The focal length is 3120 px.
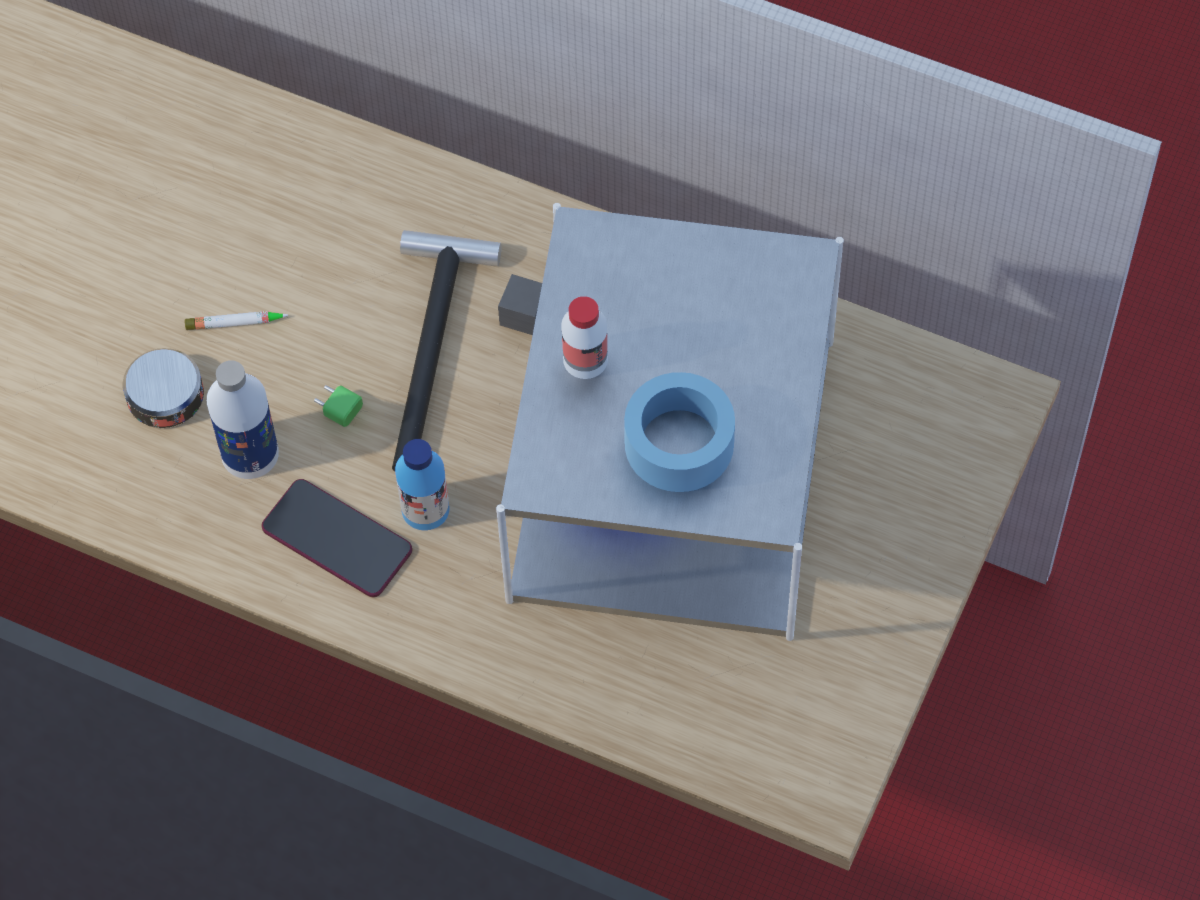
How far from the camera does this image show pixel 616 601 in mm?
3269

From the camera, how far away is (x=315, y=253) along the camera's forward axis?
349.3 cm

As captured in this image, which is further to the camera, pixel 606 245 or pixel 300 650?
pixel 300 650

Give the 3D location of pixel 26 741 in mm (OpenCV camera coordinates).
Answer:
(-596, 303, 3238)

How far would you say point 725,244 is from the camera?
127.46 inches

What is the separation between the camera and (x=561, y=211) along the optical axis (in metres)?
3.26

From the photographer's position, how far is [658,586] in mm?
3276

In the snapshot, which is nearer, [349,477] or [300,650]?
[349,477]

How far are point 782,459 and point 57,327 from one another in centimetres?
86.5

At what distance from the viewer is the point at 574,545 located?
330.0 cm

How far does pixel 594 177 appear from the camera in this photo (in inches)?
153.36

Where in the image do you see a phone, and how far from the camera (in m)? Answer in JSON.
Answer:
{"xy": [337, 537], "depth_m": 3.317}

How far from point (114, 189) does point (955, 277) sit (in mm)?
999

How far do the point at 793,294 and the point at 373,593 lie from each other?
21.37 inches

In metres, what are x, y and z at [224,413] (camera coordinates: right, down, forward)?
(-0.391, -0.038, 3.246)

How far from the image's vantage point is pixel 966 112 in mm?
3434

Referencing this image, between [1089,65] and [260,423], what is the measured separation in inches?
74.05

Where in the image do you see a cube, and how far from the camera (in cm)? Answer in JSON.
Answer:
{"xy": [519, 304], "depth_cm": 340.7}

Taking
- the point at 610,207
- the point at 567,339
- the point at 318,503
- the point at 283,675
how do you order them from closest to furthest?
the point at 567,339
the point at 318,503
the point at 610,207
the point at 283,675
